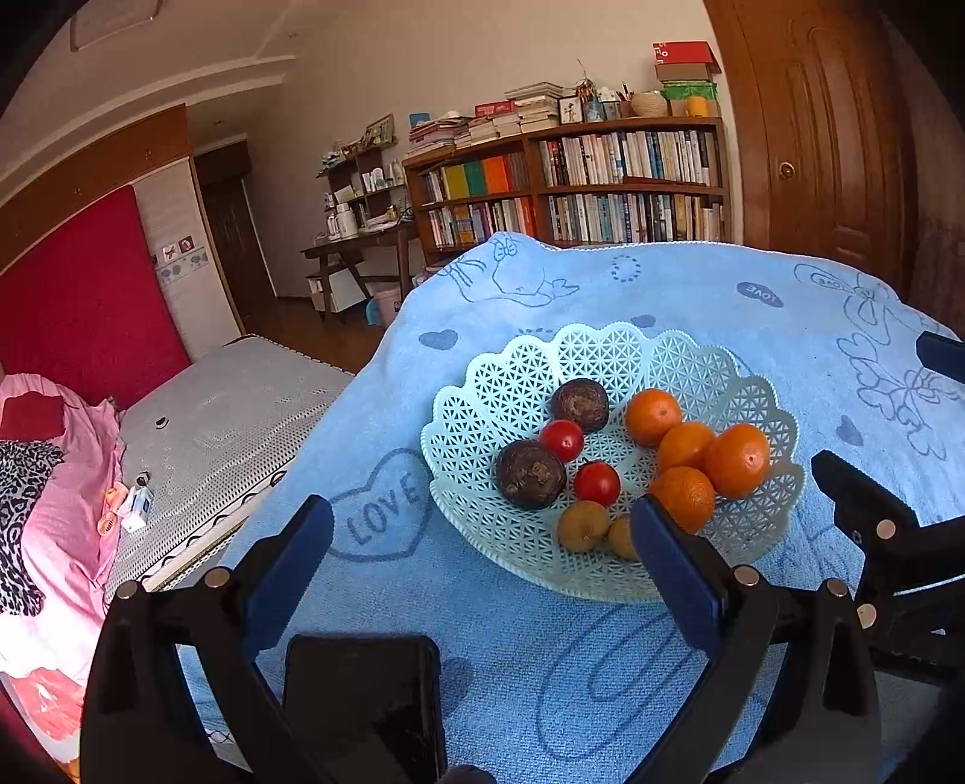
If the dark wrinkled fruit @ x=531, y=474 were shoved straight toward the black phone, which way would it slide in the camera's view, right or left? Answer: left
A robot reported the bookcase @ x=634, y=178 as the more distant object compared with the large smooth orange @ x=739, y=456. Was that report accurate? Answer: yes
From the viewpoint of someone standing in front of the camera but facing away from the lens, on which side, right or left, does the bookcase sit relative to the black phone? Answer: right
Compared with the spot now at the image centre, does the bookcase slip out of the picture earlier or later when the camera turns left? Answer: earlier
Relative to the bookcase, does the black phone belong to the background or the foreground of the shot? Answer: the foreground
Which side should I shove the large smooth orange @ x=739, y=456 from, left or right, so it slides out of the frame across the closer side edge? Answer: left
